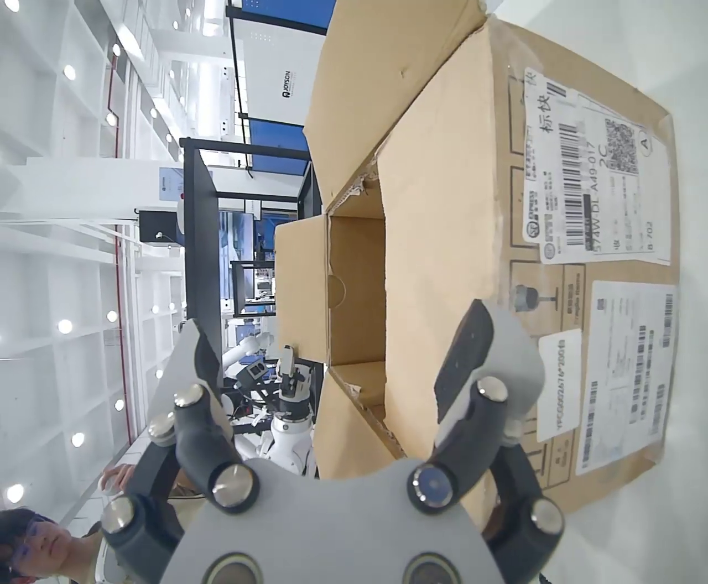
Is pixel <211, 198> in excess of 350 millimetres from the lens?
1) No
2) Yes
2) Yes
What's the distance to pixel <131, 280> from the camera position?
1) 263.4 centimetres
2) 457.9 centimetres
2) 457.9 centimetres
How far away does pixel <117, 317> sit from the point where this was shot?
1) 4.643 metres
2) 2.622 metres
1) 4.643 metres
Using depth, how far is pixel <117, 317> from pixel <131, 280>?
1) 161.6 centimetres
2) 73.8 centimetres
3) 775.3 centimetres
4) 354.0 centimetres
2) 73.8 centimetres
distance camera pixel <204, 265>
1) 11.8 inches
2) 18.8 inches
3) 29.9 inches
3) 29.9 inches
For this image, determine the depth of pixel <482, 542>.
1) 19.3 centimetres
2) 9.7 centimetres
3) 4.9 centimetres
3) 4.9 centimetres
